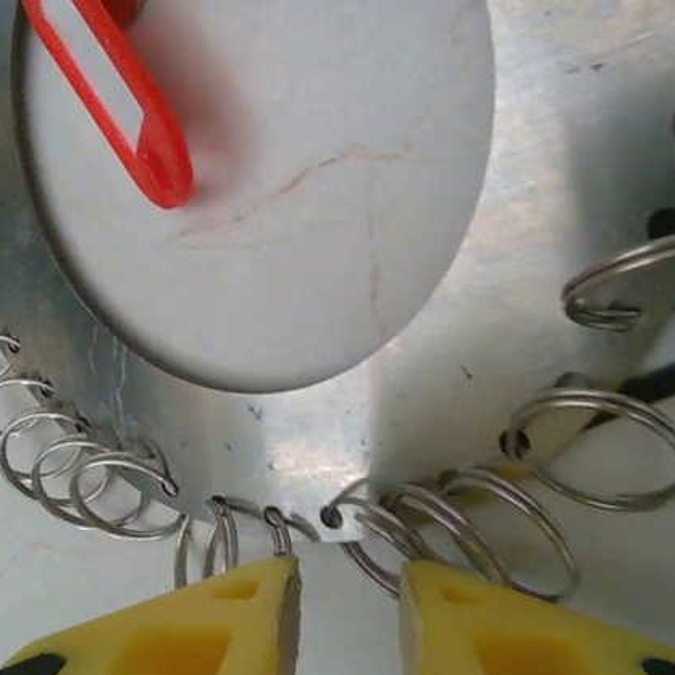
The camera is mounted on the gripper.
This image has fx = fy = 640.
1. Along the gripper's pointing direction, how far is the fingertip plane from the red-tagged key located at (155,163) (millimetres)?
34 millimetres.
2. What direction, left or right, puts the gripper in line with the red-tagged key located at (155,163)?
Left.
